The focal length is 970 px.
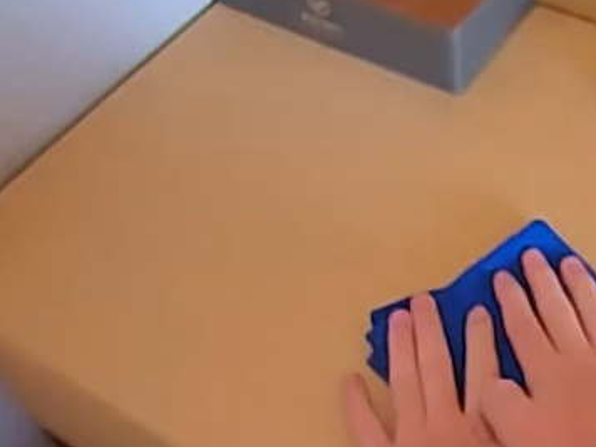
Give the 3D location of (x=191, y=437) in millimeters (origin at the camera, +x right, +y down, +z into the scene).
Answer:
(-62, 131, 620)

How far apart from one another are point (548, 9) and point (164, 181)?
0.339 m

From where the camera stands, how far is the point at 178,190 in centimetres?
75.5

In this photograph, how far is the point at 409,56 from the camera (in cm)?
73.5

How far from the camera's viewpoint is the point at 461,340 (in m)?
0.580

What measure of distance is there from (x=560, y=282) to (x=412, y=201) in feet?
0.599

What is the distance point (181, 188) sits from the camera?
2.476 ft

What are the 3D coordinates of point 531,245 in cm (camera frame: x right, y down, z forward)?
(15.2, 1.4, 61.3)

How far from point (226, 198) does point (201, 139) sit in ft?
0.176

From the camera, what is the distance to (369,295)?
72.1cm

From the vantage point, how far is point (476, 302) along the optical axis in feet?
1.947

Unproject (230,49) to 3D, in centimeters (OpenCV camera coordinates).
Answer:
(-5.4, -14.5, 80.6)

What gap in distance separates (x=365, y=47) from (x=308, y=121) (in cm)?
7.6

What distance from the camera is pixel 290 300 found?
723mm

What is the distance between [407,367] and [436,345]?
22 millimetres

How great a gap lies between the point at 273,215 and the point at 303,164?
4.6 centimetres

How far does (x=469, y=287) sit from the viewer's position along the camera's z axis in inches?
23.67

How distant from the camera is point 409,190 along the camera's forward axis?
0.754 m
